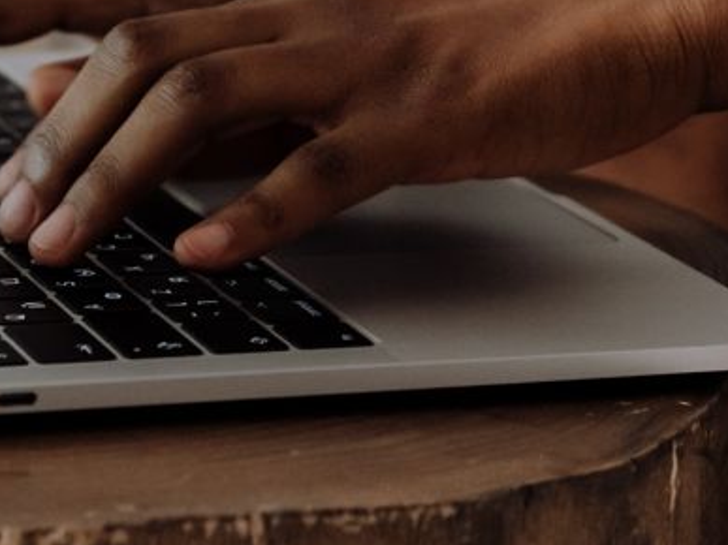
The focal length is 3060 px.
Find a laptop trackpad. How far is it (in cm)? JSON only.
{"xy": [435, 222], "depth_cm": 76.5}
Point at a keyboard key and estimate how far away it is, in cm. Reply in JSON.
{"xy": [142, 335], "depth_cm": 65.6}
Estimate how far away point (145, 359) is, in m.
0.643
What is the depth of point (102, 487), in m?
0.615
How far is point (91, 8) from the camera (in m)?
0.867
